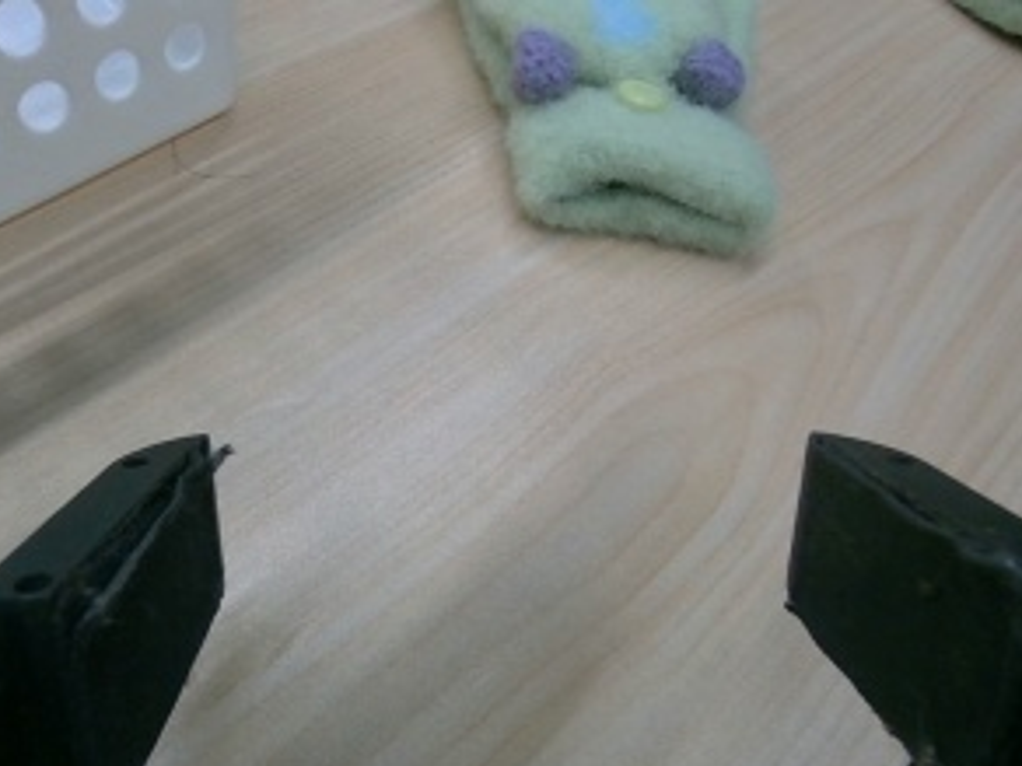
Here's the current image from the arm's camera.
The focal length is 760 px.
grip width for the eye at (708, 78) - 0.015 m
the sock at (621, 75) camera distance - 0.173 m
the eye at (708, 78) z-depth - 0.175 m
